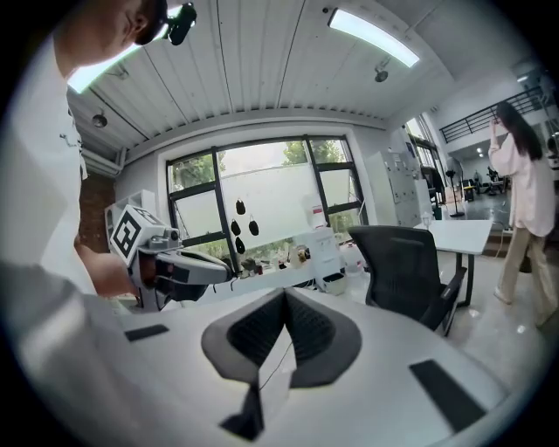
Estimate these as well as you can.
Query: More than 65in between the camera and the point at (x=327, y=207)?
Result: yes
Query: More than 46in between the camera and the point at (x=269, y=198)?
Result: yes
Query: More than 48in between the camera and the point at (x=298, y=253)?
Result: yes
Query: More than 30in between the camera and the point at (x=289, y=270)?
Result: yes
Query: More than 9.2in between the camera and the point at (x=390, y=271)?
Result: yes
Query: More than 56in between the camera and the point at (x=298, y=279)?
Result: yes
